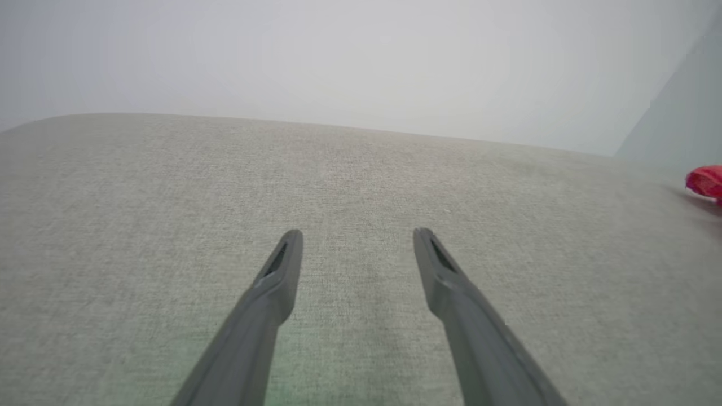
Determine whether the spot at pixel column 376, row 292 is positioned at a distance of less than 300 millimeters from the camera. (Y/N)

Y

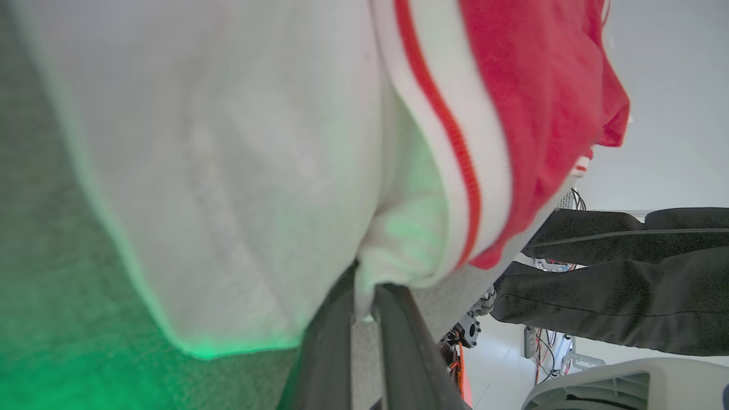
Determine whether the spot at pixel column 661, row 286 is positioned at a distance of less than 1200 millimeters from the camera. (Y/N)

Y

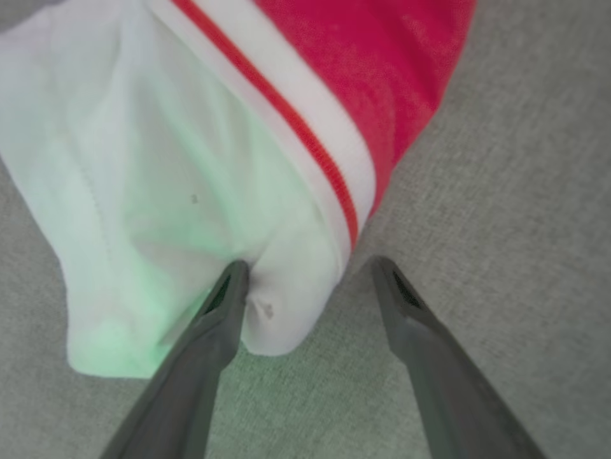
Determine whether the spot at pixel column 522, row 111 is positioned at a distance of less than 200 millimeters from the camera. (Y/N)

Y

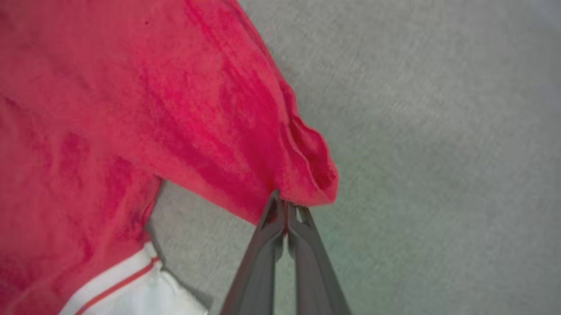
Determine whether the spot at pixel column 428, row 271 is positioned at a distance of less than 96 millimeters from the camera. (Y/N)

N

